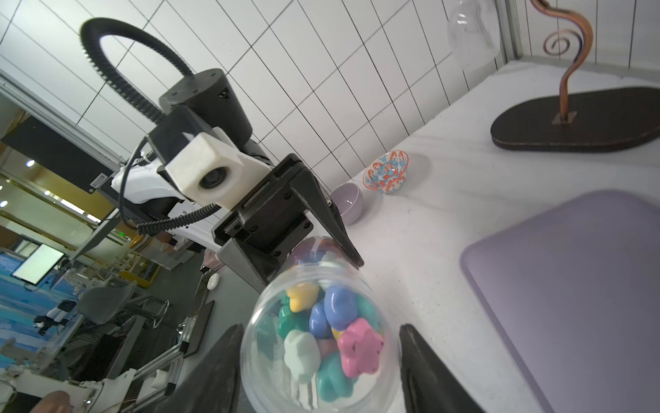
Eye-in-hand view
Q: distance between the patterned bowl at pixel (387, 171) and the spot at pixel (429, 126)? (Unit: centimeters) Just about 19.1 centimetres.
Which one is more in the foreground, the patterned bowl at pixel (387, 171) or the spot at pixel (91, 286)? It's the patterned bowl at pixel (387, 171).
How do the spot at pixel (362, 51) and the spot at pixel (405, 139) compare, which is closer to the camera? It's the spot at pixel (362, 51).
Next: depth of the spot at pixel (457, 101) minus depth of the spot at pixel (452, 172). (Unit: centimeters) by 13.6 centimetres
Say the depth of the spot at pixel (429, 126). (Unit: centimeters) Depth: 66.0 centimetres.
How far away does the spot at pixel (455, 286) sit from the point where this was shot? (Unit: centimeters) Roughly 37.0 centimetres from the viewpoint.
